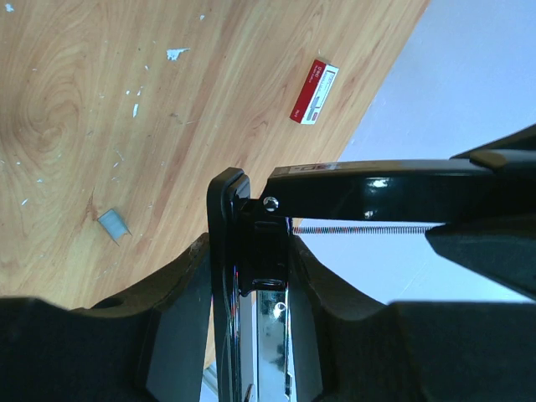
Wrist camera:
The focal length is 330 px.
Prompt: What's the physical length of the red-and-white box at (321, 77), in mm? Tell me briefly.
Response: I'd say 67mm.

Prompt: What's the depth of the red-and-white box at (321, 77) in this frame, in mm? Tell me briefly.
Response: 345mm or so.

